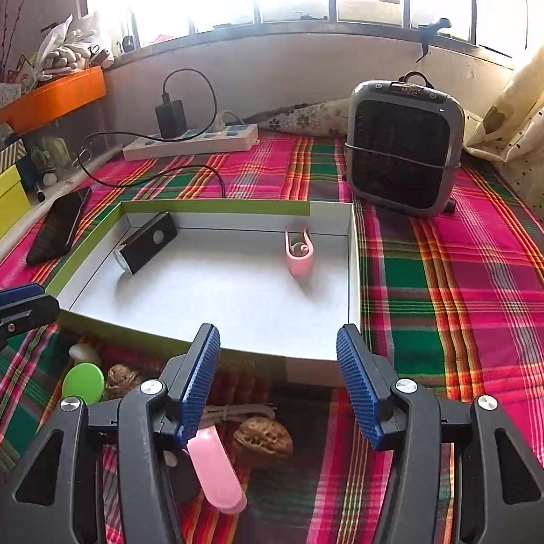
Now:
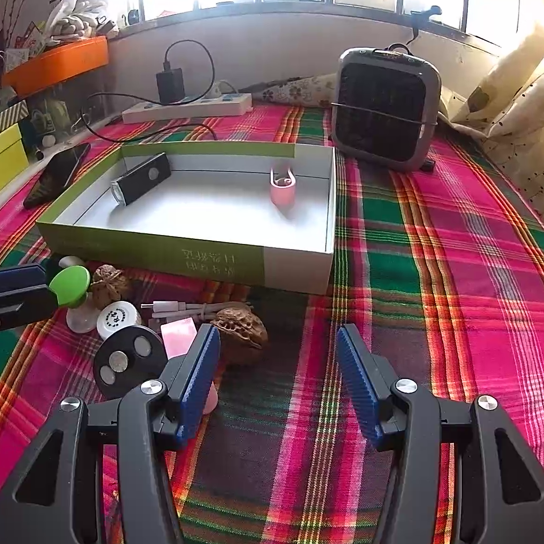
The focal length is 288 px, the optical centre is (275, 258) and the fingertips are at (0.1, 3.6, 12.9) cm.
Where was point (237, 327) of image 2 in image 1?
[263, 442]
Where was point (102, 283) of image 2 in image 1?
[118, 389]
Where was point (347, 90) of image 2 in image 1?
[363, 131]
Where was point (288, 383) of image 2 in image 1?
[313, 482]
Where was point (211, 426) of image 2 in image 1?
[242, 521]
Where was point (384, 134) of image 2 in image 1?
[405, 180]
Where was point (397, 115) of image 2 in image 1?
[419, 159]
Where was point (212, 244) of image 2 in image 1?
[232, 352]
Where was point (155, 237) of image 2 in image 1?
[168, 339]
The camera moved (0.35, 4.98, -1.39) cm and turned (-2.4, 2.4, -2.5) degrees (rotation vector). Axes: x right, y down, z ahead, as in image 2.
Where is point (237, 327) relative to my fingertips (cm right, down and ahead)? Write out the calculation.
Match in image 1: (263, 442)
Lens distortion: too large to triangulate
Depth by eye ≈ 13.5 cm
Right of the camera = (x - centre x) × depth / focal length = (237 - 275) × 13.5 / 288 = -1.8 cm
Down from the camera = (y - centre y) × depth / focal length = (327 - 258) × 13.5 / 288 = 3.2 cm
From the fingertips = (right, down, depth) - fingertips = (-1.8, 3.2, 13.5) - (0.1, 3.6, 12.9) = (-1.9, -0.4, 0.6) cm
Would closing now pinch that exact spot? maybe
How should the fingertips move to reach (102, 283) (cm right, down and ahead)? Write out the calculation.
Match in image 1: (118, 389)
Lens distortion: too large to triangulate
Depth by eye ≈ 14.4 cm
Right of the camera ≈ -10.0 cm
Down from the camera ≈ 1.4 cm
From the fingertips = (right, down, depth) - fingertips = (-10.0, 1.4, 14.4) - (0.1, 3.6, 12.9) = (-10.1, -2.2, 1.5) cm
Would closing now pinch that exact spot? no
